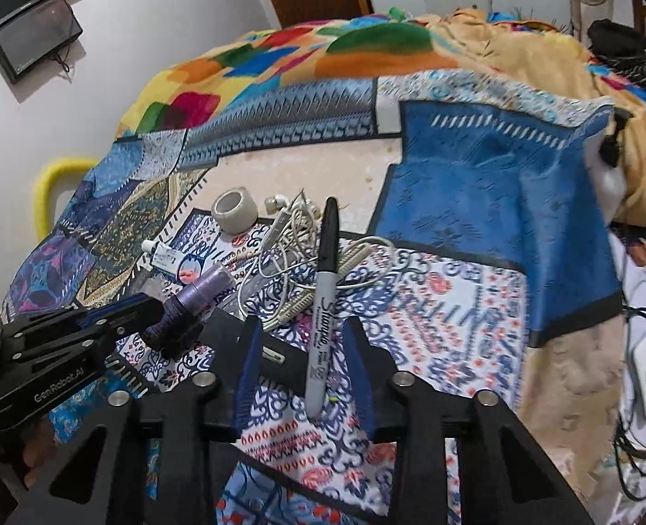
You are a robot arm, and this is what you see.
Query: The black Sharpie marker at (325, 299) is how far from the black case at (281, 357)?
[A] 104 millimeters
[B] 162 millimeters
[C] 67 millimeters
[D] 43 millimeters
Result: [D]
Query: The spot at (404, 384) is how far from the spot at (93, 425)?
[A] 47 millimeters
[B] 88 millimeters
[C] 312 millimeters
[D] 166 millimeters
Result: [B]
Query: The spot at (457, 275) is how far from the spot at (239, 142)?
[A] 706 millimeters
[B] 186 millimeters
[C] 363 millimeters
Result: [C]
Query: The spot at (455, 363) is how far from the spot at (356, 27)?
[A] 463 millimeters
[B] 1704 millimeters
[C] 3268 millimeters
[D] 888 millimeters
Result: [D]
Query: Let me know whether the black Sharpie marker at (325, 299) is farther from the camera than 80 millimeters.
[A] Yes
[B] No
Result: [A]
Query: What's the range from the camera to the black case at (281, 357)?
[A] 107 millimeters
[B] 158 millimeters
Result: [B]
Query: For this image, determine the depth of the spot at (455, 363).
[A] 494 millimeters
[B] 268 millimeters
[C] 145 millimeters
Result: [C]
